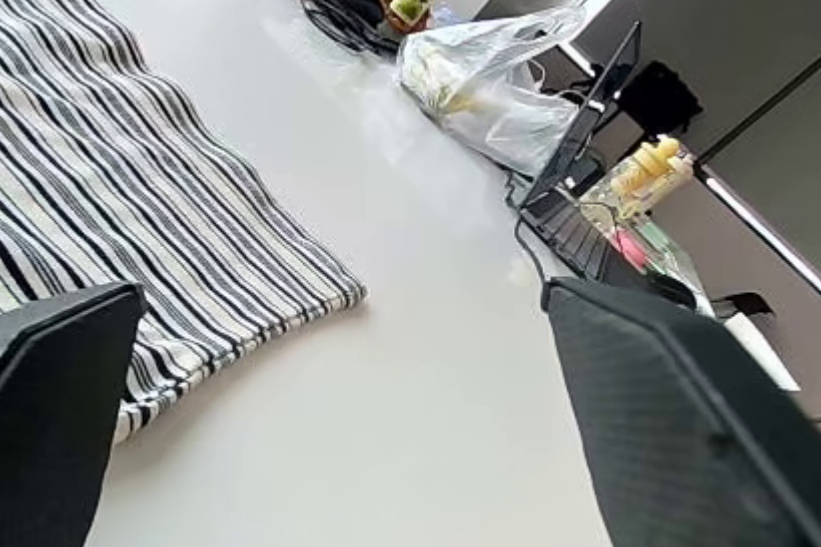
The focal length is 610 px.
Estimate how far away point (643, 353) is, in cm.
7.2
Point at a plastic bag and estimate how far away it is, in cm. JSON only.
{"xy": [463, 73], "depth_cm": 79.2}
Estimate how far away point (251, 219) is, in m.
0.31
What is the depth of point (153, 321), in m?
0.21
